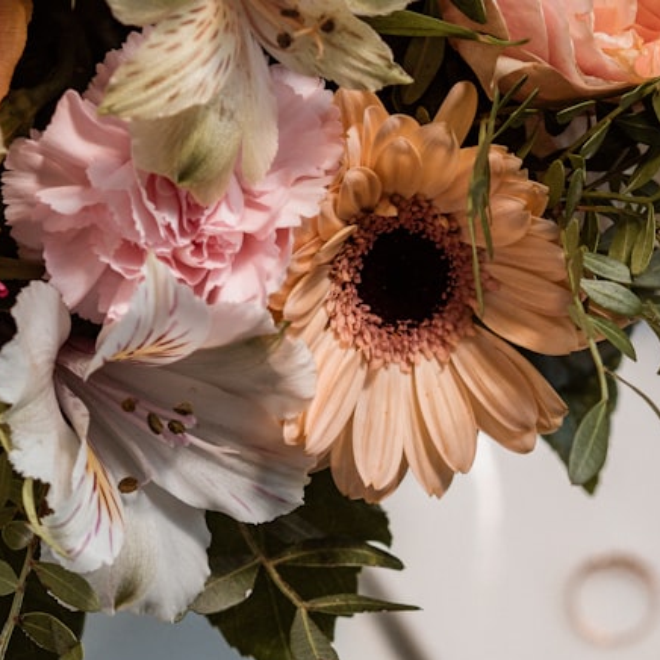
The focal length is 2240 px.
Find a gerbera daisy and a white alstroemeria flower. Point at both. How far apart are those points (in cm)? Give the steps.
Gerbera daisy: at (424, 305), depth ≈ 35.3 cm
White alstroemeria flower: at (152, 433), depth ≈ 34.2 cm
Gap in the image plane ≈ 4.7 cm
Depth gap = 35.3 - 34.2 = 1.1 cm
Total distance = √(gap in the image plane² + depth gap²) = √(4.7² + 1.1²) = 4.8 cm
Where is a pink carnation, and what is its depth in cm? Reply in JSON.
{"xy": [159, 215], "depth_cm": 32.1}
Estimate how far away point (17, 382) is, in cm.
30.6
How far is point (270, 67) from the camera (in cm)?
32.6
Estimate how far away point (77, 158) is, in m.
0.321
